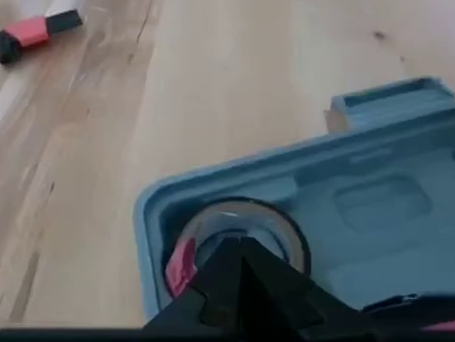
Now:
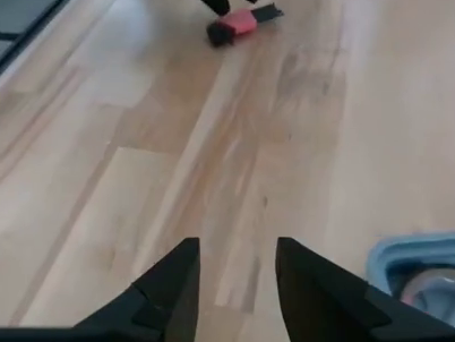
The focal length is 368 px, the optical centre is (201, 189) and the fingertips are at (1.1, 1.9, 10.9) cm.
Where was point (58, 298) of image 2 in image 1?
out of view
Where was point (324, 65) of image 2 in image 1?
[132, 35]
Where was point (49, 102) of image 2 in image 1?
out of view
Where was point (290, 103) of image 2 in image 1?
[91, 79]
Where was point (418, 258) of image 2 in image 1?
[197, 197]
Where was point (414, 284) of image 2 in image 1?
[193, 226]
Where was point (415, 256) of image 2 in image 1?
[194, 195]
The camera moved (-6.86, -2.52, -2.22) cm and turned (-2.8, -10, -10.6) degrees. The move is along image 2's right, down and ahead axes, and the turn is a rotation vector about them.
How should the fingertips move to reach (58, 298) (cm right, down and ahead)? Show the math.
Match in image 1: out of view, so can't triangulate
Estimated depth ~ 17.9 cm
Right of the camera = (x - centre x) * depth / focal length = (58 - 201) * 17.9 / 368 = -7.0 cm
Down from the camera = (y - centre y) * depth / focal length = (298 - 189) * 17.9 / 368 = 5.3 cm
Offset = (right, down, depth) - fingertips = (-7.0, 5.3, 17.9) - (1.1, 1.9, 10.9) = (-8.1, 3.4, 7.0) cm
If I closed now, would that point be between the fingertips? no
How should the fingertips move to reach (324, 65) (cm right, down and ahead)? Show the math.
Match in image 1: (132, 35)
Lens distortion: small
Corrected for the turn = (132, 35) rotated by (2.8, 10, 10.6) degrees = (227, 11)
Disparity in x = 227 - 324 = -97 px
Pixels from centre = 227 - 201 = 26 px
Depth = (focal length * move right - pixels from centre * move ahead) / disparity = (368 * (-6.86) - 26 * (-2.22)) / (-97) = (-2524.48 - (-57.72)) / (-97) = -2466.76 / (-97) = 25.4 cm
Right of the camera = (x - centre x) * depth / focal length = (324 - 201) * 25.4 / 368 = 8.5 cm
Down from the camera = (y - centre y) * depth / focal length = (65 - 189) * 25.4 / 368 = -8.6 cm
Offset = (right, down, depth) - fingertips = (8.5, -8.6, 25.4) - (1.1, 1.9, 10.9) = (7.4, -10.5, 14.5) cm
If I closed now, would that point be between the fingertips? no
